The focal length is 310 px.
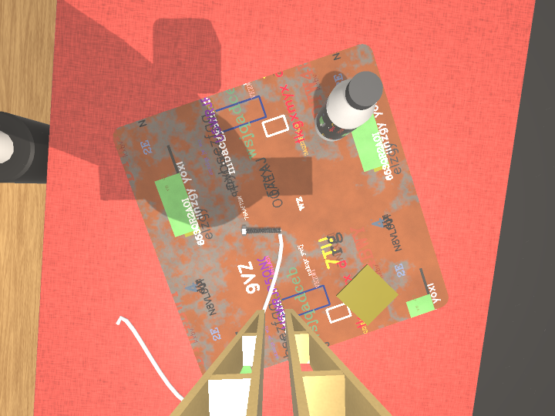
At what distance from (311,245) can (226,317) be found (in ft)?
0.509

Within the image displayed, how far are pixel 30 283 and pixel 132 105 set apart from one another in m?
0.556

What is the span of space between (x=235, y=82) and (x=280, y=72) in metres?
0.061

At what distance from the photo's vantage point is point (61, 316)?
0.421 meters

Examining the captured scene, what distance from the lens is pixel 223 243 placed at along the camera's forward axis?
41.9 centimetres

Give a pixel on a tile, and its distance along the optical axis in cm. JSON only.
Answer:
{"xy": [367, 294], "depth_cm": 42.6}

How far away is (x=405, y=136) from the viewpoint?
0.416 metres

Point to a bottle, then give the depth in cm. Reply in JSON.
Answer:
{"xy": [348, 105], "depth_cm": 28.6}

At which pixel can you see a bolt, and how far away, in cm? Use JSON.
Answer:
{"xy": [259, 230], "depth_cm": 41.1}

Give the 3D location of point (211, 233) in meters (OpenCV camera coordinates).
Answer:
(-0.090, 0.035, 0.418)

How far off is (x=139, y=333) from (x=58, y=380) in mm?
132

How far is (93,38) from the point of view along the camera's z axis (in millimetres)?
398

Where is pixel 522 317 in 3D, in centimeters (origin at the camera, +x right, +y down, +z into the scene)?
(99.7, 44.4, 125.0)

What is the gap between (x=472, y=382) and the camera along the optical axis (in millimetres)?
442

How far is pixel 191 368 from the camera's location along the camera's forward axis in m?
0.430

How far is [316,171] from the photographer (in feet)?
1.364

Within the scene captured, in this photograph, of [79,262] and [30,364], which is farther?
[30,364]

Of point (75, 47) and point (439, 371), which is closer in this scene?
point (75, 47)

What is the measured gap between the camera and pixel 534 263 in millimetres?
1236

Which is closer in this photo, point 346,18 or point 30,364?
point 346,18
